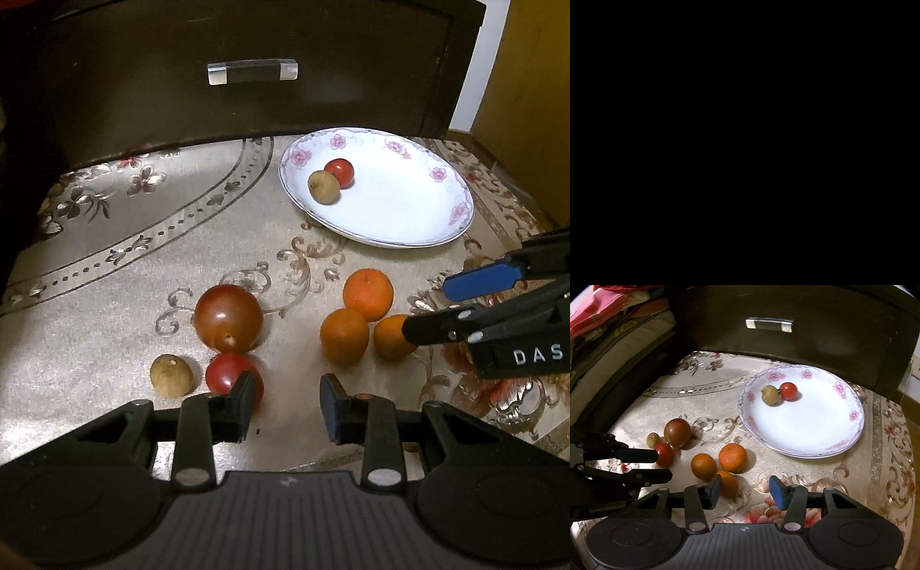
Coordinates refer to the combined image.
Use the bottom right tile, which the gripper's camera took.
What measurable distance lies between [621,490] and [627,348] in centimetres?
34.7

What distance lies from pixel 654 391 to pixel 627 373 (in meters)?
0.093

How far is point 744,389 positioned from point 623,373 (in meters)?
0.305

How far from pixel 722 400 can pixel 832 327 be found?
0.778 feet

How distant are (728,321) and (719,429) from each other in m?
0.243

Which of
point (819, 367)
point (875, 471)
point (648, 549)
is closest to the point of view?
point (648, 549)

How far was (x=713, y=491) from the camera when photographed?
0.101m

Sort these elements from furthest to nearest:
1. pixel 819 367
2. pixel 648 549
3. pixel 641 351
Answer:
1. pixel 641 351
2. pixel 819 367
3. pixel 648 549

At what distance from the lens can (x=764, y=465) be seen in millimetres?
201

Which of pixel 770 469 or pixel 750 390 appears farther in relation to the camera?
pixel 750 390

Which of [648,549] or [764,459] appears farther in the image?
[764,459]

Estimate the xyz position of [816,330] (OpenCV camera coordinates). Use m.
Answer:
(0.123, -0.191, 0.218)

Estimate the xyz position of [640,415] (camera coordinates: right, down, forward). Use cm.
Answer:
(-22.4, -5.0, 28.7)

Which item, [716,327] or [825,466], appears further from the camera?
[716,327]

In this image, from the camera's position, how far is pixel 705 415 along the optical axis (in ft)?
0.863

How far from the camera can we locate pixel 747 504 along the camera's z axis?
17.6cm

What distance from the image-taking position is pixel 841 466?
18.1 centimetres

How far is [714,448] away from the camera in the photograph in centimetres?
22.5

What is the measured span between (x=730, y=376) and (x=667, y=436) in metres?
0.179

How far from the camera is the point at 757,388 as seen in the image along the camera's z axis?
25.1cm

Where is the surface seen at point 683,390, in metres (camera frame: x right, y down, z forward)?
(-0.130, -0.101, 0.311)

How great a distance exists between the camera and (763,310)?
23.1 cm

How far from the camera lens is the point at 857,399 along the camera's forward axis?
19.4 centimetres
